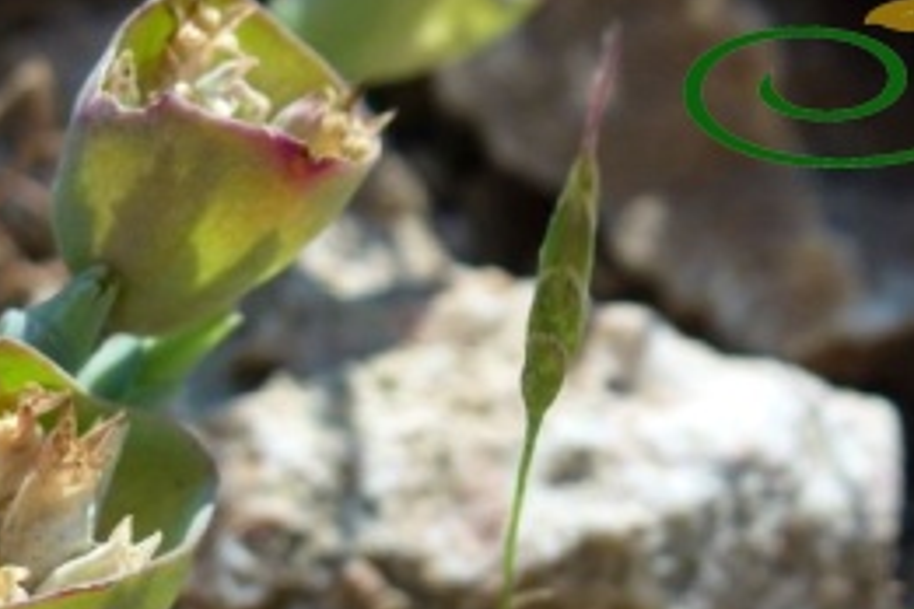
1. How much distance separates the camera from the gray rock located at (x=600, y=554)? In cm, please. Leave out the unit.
16
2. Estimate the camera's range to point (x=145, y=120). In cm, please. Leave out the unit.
13
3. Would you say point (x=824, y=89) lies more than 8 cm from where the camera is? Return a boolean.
true
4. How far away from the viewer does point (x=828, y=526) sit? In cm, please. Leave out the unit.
17
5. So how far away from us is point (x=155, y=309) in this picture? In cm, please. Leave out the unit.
13
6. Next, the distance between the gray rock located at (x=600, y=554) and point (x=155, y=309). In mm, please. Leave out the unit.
34
